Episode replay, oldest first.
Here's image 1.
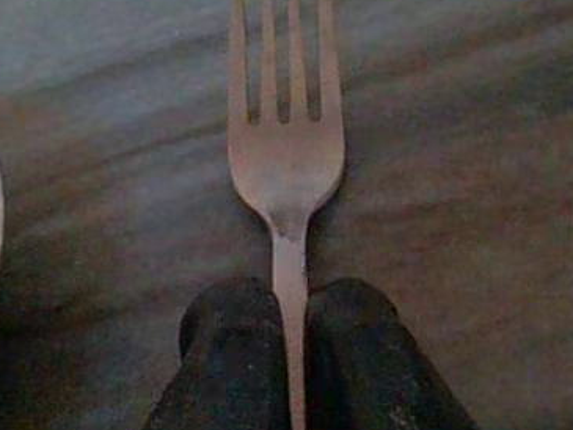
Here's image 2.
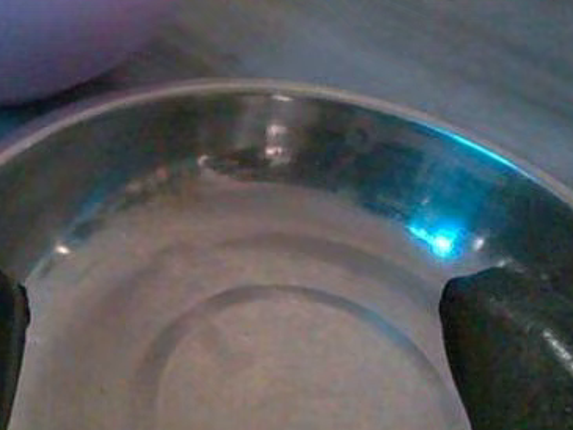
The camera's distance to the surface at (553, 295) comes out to 3.0 inches.
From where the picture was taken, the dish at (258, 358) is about 5.3 inches away.
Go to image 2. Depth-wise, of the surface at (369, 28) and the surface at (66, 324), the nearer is the surface at (66, 324).
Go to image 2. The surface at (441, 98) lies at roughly 9.5 inches from the camera.
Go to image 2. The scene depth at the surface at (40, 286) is 5.2 inches.
